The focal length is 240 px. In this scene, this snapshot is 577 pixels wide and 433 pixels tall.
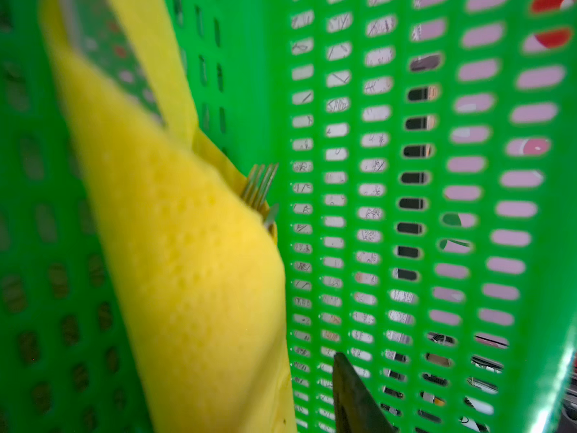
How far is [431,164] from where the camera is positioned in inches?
3.03

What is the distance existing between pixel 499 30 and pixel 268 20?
6.7 cm

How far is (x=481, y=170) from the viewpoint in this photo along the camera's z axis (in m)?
0.072

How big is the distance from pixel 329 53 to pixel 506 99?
5.3 centimetres

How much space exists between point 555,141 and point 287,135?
0.252ft

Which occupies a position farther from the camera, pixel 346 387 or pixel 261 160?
pixel 261 160

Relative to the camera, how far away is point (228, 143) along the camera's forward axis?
0.091m

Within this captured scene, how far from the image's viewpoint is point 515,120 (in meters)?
0.067

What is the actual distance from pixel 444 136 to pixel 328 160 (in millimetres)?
36

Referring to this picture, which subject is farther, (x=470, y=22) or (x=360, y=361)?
(x=360, y=361)

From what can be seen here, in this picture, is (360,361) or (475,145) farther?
(360,361)

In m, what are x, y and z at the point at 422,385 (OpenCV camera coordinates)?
(0.051, 0.060, 0.090)

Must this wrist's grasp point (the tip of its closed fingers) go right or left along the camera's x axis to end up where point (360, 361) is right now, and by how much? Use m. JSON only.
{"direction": "right", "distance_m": 0.032}

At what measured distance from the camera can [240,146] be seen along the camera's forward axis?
3.57 inches

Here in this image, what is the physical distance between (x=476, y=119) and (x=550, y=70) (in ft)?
0.055

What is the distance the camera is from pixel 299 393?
12.0 centimetres

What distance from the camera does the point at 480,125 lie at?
0.070 meters

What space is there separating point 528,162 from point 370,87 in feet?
0.160

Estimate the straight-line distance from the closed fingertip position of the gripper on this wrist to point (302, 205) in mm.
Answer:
60

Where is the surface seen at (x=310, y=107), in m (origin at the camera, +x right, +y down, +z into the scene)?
(0.008, -0.037, 0.089)

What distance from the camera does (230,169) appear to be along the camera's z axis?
0.087 m

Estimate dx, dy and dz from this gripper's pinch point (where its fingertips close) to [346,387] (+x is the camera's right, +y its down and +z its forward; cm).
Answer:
(2.0, -0.5, -1.9)

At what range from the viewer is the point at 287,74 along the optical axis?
8.7 cm

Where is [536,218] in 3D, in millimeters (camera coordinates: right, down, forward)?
(69, 1, 68)
